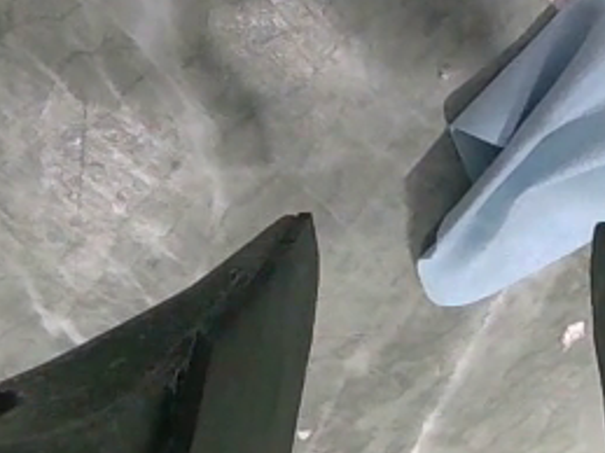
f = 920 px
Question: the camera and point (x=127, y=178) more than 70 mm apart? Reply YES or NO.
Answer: YES.

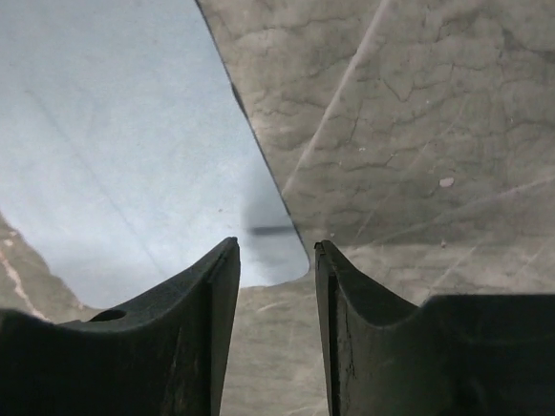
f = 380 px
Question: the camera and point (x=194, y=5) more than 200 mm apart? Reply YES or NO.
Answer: NO.

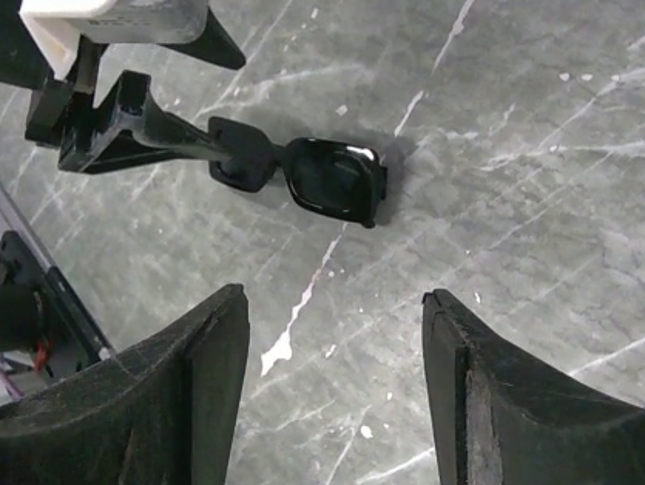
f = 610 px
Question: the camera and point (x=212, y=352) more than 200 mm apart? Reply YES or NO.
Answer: NO.

